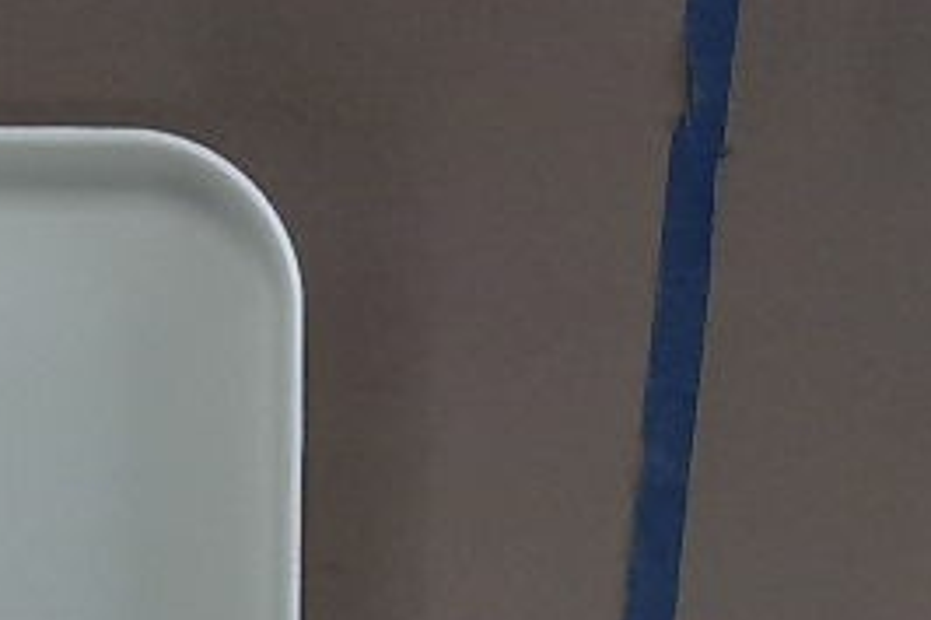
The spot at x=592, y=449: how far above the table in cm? 0.0
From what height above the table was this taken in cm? 31.5
